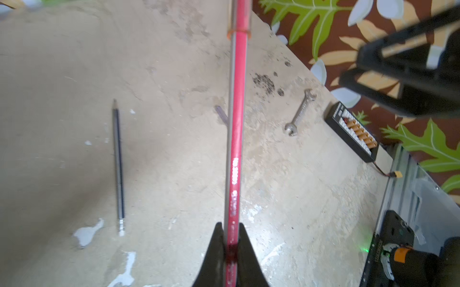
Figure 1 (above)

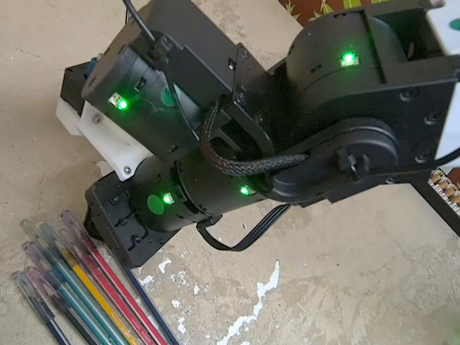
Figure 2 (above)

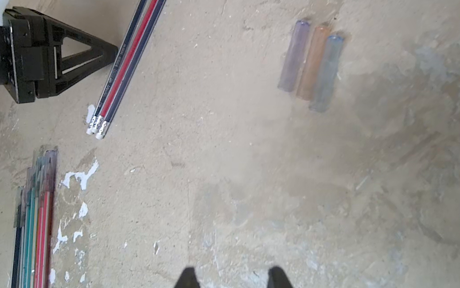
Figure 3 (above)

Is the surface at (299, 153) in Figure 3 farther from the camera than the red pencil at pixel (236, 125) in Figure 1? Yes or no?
yes
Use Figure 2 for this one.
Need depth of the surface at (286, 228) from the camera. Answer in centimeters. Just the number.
46.1
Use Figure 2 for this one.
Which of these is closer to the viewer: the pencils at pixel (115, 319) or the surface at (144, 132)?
surface at (144, 132)
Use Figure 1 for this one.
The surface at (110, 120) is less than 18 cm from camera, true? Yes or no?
no
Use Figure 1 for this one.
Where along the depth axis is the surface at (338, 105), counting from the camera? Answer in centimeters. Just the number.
39.8
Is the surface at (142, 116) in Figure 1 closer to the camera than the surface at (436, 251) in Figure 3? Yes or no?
no
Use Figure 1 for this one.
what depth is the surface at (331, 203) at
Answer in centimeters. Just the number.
32.4
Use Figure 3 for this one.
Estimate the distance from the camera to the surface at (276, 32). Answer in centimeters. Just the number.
21.9
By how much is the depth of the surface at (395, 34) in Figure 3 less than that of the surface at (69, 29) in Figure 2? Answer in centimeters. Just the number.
31.1
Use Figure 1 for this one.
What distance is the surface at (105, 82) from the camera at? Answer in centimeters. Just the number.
26.2
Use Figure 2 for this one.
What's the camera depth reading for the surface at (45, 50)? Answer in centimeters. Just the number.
44.5
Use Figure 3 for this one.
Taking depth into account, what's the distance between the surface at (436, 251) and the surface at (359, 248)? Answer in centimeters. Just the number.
3.6
